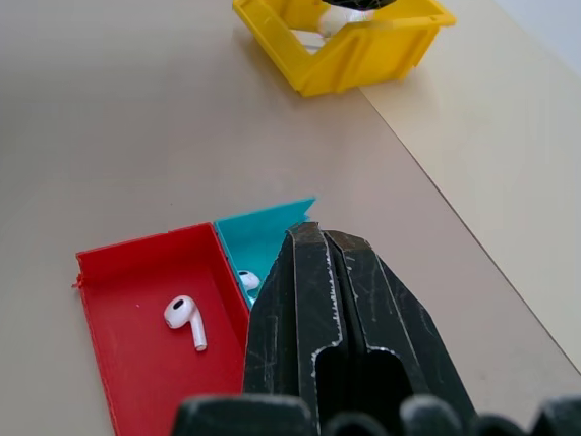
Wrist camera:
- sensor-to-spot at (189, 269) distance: 0.24 meters
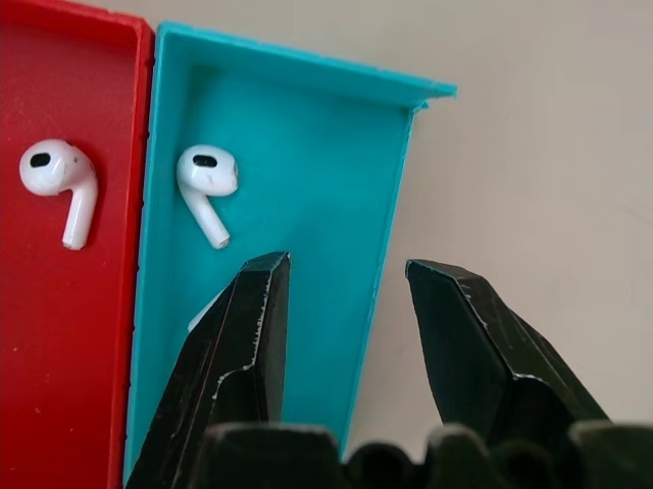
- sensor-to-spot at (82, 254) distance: 0.12 meters
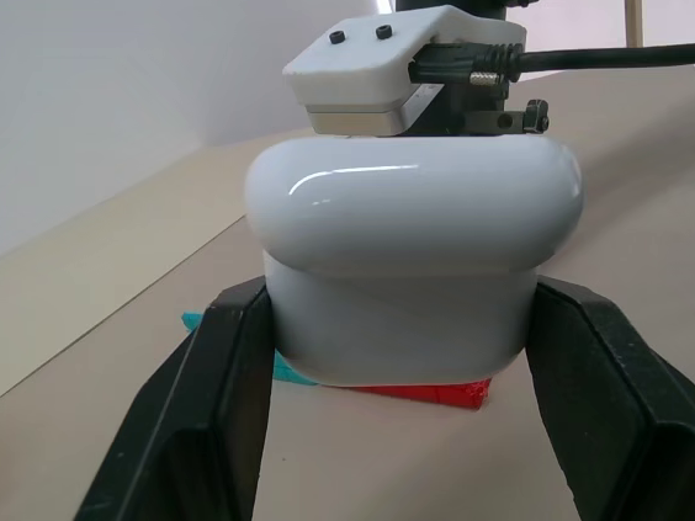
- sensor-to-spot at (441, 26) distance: 0.15 meters
